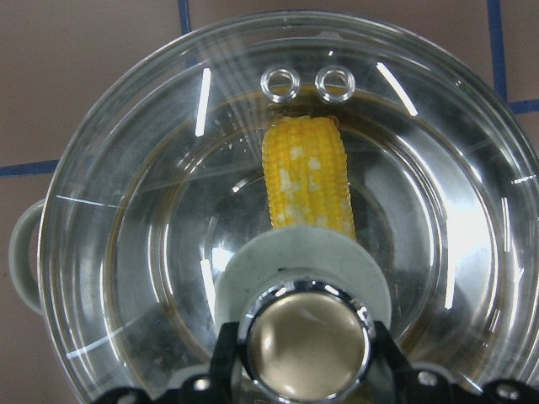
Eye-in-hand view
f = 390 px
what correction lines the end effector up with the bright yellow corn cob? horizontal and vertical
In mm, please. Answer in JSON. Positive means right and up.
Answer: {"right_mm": 7, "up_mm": 76}
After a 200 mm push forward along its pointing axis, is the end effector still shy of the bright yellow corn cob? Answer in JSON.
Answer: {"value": false}
